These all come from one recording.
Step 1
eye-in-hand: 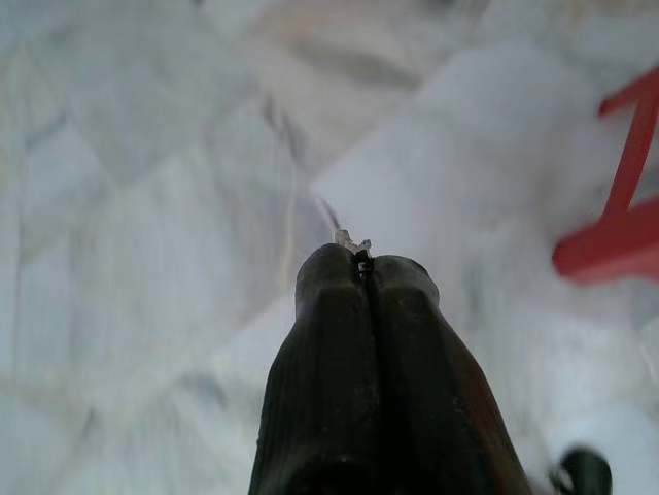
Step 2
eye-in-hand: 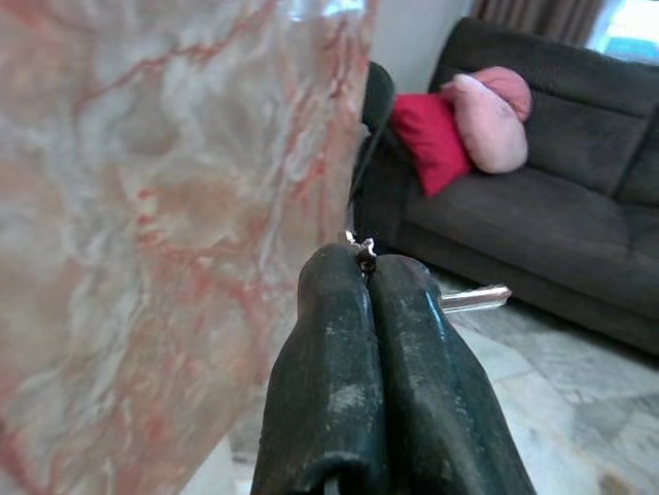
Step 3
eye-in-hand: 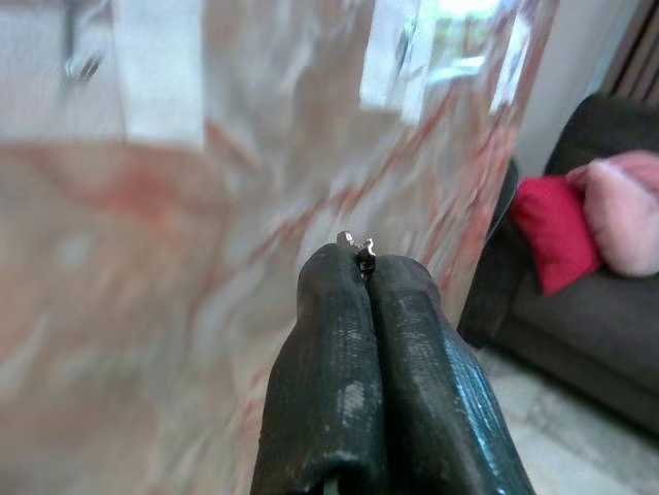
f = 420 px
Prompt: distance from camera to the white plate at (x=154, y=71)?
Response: Somewhere near 13.2 cm.

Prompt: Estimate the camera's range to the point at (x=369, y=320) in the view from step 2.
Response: 6.7 cm, roughly.

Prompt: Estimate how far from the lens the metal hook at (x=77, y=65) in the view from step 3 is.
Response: It's about 11.4 cm away.

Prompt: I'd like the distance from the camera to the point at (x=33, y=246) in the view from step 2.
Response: Looks like 27.3 cm.

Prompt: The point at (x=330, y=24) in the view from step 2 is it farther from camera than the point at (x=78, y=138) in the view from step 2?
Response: Yes.

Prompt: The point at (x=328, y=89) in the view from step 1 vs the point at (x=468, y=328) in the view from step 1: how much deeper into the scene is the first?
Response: The gap is 13.4 cm.

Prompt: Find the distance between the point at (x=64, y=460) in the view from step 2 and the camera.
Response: 35.4 cm or so.

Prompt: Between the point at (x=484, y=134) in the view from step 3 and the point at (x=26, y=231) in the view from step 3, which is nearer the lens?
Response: Should be the point at (x=26, y=231) in the view from step 3.

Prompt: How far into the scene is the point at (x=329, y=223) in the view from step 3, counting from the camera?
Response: 25.8 cm, roughly.

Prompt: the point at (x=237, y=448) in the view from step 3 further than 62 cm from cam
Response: No.

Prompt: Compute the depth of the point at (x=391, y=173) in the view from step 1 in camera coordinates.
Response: 73.3 cm, roughly.

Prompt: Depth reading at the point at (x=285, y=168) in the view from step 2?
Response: 58.2 cm from the camera.

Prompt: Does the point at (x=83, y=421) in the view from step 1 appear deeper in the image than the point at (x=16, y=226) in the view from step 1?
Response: No.

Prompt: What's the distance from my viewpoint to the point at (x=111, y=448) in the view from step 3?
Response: 17.7 cm.

